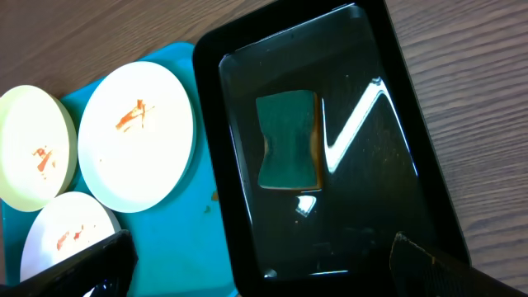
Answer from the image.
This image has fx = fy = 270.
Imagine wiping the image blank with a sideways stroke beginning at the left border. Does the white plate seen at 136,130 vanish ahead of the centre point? yes
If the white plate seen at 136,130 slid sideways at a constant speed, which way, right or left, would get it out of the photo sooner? left
